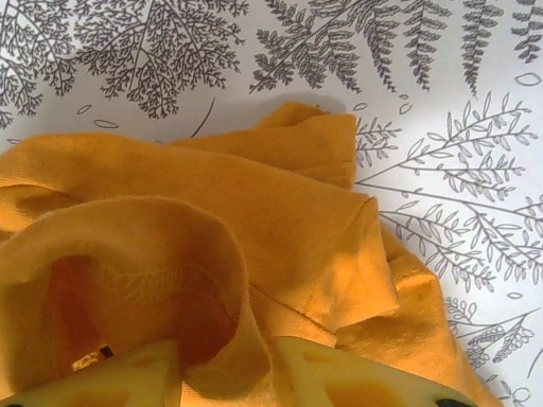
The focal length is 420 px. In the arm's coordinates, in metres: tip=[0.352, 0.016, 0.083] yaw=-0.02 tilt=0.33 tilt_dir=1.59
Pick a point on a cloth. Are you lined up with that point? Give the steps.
Cloth: pixel (225, 242)
Going straight down, the gripper lands at: (227, 356)
Offset right in the picture ≈ -0.001 m
Offset up in the picture ≈ 0.028 m
Picture right, in the arm's axes = (cos(yaw), sin(yaw)) = (cos(-0.02), sin(-0.02)) = (1.000, -0.020)
Picture up, in the arm's axes = (-sin(yaw), cos(yaw)) = (0.020, 1.000)
Move = offset right * picture right + offset up * picture up = -0.001 * (1.000, -0.020) + 0.028 * (0.020, 1.000) = (0.000, 0.028) m
Target = tip + move = (0.352, 0.016) + (0.000, 0.028) = (0.352, 0.044) m
Distance to move = sqrt(0.000^2 + 0.028^2) = 0.028 m
Lined up (within 0.02 m)? 0.028 >= 0.02, so no
